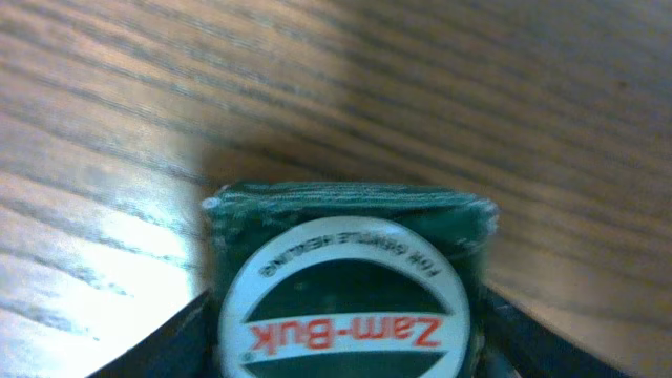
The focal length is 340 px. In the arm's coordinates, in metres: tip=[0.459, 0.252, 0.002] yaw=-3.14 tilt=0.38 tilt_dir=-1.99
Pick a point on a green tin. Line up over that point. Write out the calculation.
Green tin: at (347, 284)
Going straight down, the gripper lands at: (332, 312)
Gap right in the picture ≈ -0.001 m
Gap up in the picture ≈ 0.018 m
Picture right, in the arm's axes = (cos(yaw), sin(yaw)) = (cos(-3.14), sin(-3.14)) = (-1.000, -0.002)
Picture up, in the arm's axes = (-sin(yaw), cos(yaw)) = (0.002, -1.000)
Move = gap right * picture right + gap up * picture up = -0.001 * (-1.000, -0.002) + 0.018 * (0.002, -1.000) = (0.001, -0.018) m
New position = tip + move = (0.459, 0.252) + (0.001, -0.018) = (0.460, 0.234) m
Length of the move = sqrt(0.001^2 + (-0.018)^2) = 0.018 m
Lined up before moving (within 0.02 m)? 0.018 < 0.02, so yes
